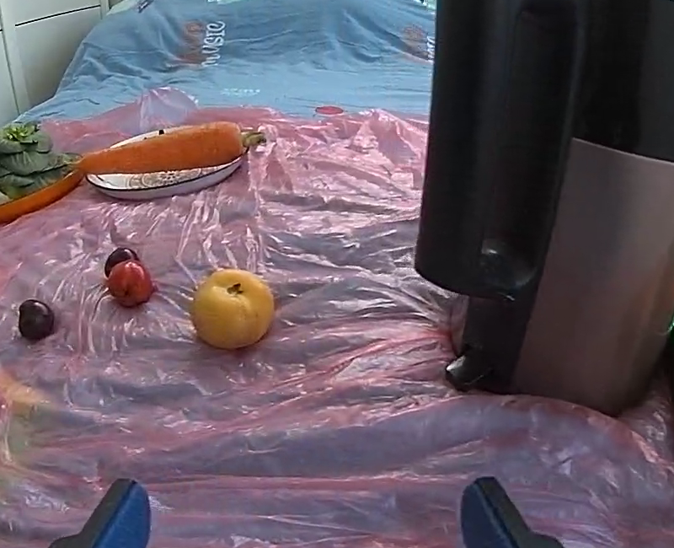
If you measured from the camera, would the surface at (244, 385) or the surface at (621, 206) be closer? The surface at (621, 206)
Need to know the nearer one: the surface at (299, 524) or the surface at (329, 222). The surface at (299, 524)
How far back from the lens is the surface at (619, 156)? 19.4 centimeters
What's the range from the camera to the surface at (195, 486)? 22.7 centimeters
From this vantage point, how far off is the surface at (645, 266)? 21.8 centimeters
